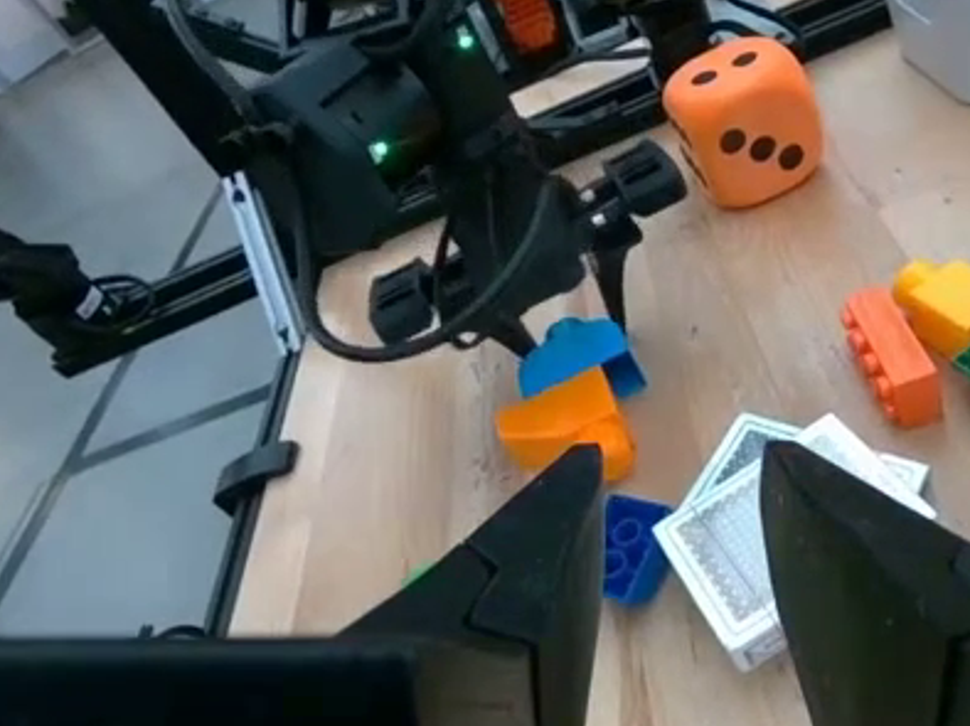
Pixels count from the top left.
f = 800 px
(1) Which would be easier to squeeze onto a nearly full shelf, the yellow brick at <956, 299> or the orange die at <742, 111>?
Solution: The yellow brick.
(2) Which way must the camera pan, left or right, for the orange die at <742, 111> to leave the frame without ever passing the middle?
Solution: Left.
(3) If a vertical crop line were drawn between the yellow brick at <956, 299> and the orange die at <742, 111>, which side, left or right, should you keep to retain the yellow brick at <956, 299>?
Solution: Right.
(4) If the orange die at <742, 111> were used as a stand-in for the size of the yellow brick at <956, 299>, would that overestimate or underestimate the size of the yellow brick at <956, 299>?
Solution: Overestimate.
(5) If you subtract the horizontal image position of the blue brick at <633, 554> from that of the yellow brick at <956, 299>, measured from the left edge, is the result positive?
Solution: Yes.
